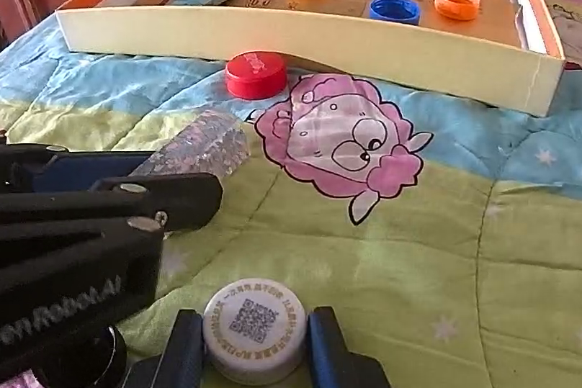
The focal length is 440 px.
When the QR code and the red cap are compared by distance to the camera, the closer is the QR code.
A string stretched from the QR code @ [256, 317] to the red cap @ [256, 76] would measure 12.3 centimeters.
The real-world width of the red cap is close to 2.9 centimeters.
